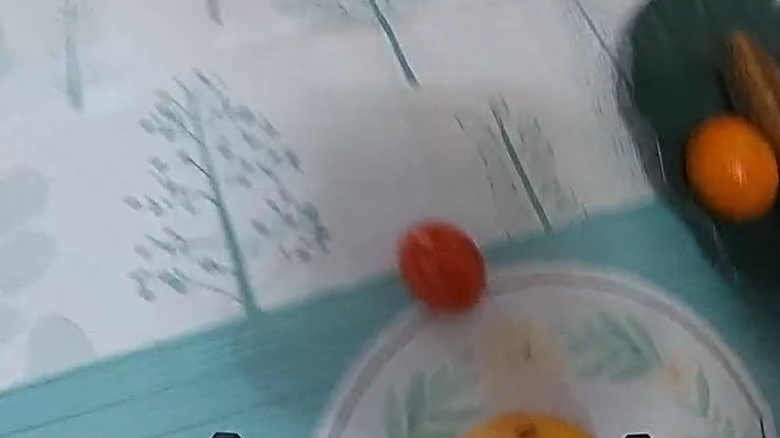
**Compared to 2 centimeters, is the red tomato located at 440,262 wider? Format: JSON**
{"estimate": true}

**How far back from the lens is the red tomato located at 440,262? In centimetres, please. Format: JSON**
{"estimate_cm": 20.8}

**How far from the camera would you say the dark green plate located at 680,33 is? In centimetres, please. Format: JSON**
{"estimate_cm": 27.3}

